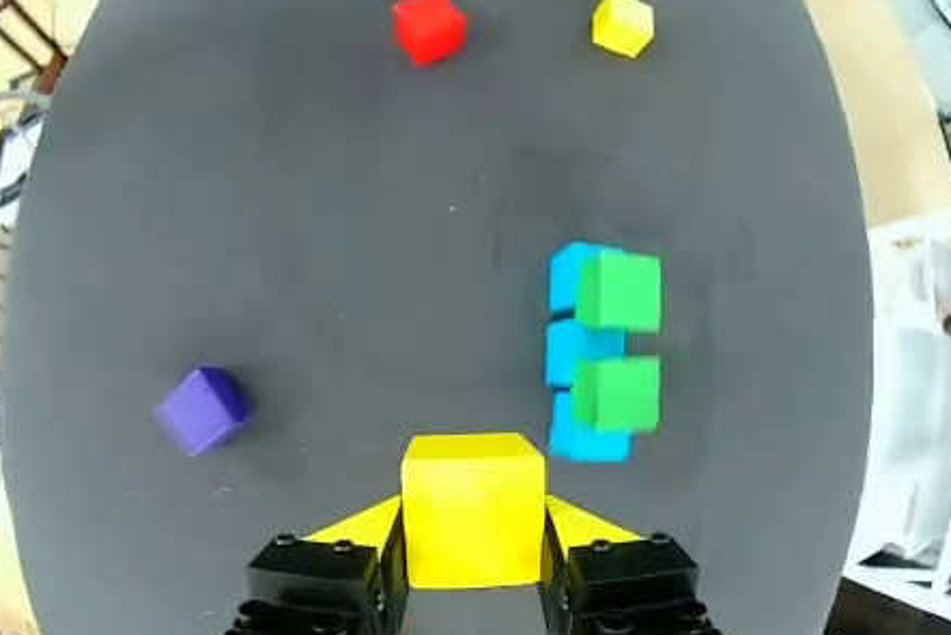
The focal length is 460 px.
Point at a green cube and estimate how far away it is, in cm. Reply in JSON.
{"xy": [616, 394], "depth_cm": 17.2}
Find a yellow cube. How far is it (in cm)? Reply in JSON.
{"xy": [620, 24], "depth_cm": 22.7}
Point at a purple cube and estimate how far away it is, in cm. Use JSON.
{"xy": [201, 416], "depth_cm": 17.0}
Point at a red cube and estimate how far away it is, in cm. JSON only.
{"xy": [429, 24], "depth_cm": 19.9}
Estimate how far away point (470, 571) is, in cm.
9.9
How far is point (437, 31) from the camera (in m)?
0.202
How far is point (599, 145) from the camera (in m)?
0.242
